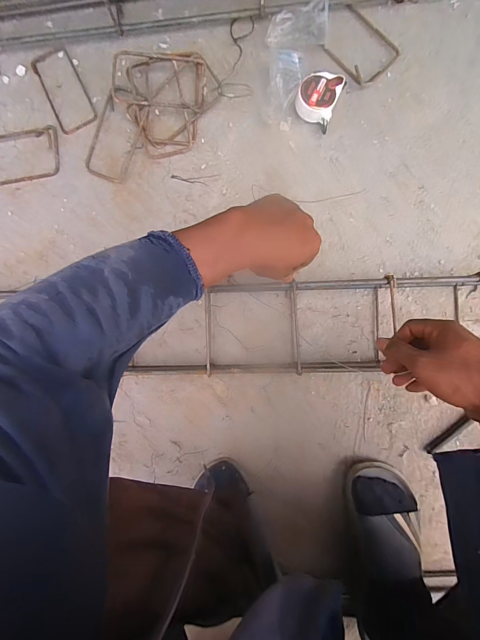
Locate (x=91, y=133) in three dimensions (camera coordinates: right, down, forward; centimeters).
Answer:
(-26.0, -32.7, 56.9)

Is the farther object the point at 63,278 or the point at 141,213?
the point at 141,213

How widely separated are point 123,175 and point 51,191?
13.5 cm

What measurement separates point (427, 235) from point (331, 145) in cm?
22.1

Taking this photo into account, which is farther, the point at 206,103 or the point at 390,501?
the point at 206,103

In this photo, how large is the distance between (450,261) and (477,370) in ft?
0.989

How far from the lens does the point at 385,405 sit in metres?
0.540

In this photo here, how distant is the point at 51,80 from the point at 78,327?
1.907 ft

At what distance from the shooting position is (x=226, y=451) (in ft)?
1.815

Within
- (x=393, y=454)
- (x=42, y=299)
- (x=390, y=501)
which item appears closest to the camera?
(x=42, y=299)

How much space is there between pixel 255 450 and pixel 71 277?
0.420m

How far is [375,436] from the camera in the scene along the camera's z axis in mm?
540

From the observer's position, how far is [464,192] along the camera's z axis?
1.780ft

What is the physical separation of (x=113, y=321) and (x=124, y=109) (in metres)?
0.472

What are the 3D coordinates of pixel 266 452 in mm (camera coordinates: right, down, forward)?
(45, 225, 551)

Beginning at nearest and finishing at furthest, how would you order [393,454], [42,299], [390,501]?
[42,299] → [390,501] → [393,454]

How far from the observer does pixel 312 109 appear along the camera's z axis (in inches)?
20.61

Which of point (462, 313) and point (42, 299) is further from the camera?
point (462, 313)

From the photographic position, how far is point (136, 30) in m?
0.557

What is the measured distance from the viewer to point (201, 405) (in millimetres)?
557

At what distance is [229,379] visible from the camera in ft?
1.818

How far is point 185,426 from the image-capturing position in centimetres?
55.9

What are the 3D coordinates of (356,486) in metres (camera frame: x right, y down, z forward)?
(0.181, 0.260, 0.506)
